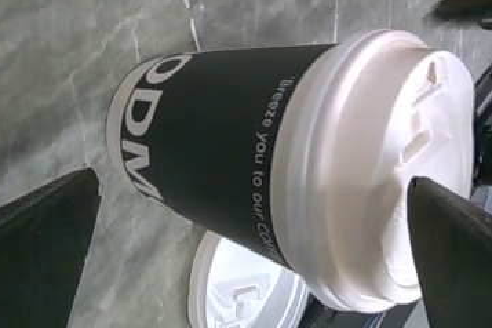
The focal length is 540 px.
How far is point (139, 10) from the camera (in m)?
0.22
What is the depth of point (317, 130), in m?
0.14
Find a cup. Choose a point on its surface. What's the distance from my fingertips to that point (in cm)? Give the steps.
Where the fingertips would meet: pixel (249, 186), depth ≈ 14.9 cm
Cup: pixel (287, 149), depth ≈ 14.6 cm
Ahead = object depth − fingertip depth = 14.6 − 14.9 = -0.3 cm
Right of the fingertips ≈ 1.0 cm
Down from the fingertips ≈ -1.0 cm
Distance = √(ahead² + right² + down²) = √((-0.3)² + 1.0² + (-1.0)²) = 1.4 cm
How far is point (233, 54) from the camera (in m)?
0.20
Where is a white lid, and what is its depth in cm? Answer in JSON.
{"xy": [247, 303], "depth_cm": 29.4}
